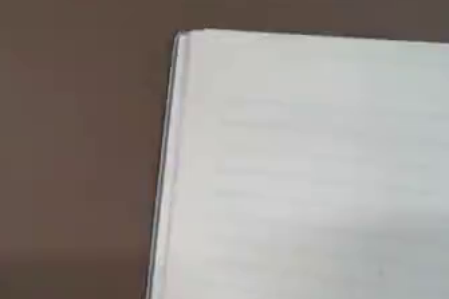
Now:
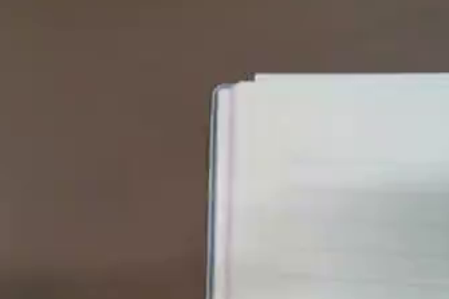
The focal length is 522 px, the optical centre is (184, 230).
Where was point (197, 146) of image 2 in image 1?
[158, 81]
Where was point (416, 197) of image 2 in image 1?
[323, 133]
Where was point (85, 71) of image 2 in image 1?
[74, 13]
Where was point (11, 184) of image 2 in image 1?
[7, 100]
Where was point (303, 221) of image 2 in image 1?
[235, 145]
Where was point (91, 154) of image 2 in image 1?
[74, 81]
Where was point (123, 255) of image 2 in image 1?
[93, 164]
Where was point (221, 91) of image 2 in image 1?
[180, 38]
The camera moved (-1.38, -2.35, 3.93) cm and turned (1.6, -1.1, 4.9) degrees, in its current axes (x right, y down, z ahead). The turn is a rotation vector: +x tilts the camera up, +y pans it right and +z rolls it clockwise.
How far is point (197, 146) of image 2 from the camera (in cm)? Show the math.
Same point in image 1: (158, 81)
Lens distortion: small
Without the rotation = (158, 81) rotated by (-1.6, 1.1, -4.9) degrees = (156, 99)
Shift in y = 99 − 146 = -47 px
Pixels from centre = 99 − 230 = -131 px
Depth = (focal length × move down − pixels from centre × move ahead) / shift = (522 × (-2.35) − (-131) × 3.93) / (-47) = (-1226.7 − (-514.83)) / (-47) = -711.87 / (-47) = 15.1 cm
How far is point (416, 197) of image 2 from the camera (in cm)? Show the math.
Same point in image 1: (323, 133)
Lens distortion: small
Without the rotation = (323, 133) rotated by (-1.6, 1.1, -4.9) degrees = (325, 136)
Shift in x = 325 − 416 = -91 px
Pixels from centre = 325 − 184 = 141 px
Depth = (focal length × move right − pixels from centre × move ahead) / shift = (522 × (-1.38) − 141 × 3.93) / (-91) = (-720.36 − 554.13) / (-91) = -1274.49 / (-91) = 14.0 cm
